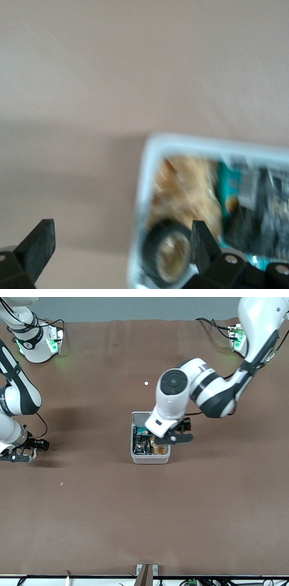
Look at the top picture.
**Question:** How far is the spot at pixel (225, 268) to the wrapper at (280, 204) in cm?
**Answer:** Approx. 10.4 centimeters.

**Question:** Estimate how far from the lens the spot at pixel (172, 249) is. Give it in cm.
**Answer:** Approx. 20.5 centimeters.

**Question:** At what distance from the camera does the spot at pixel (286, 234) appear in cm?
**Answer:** Approx. 17.7 centimeters.

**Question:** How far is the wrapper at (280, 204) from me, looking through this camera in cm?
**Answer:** Approx. 17.7 centimeters.

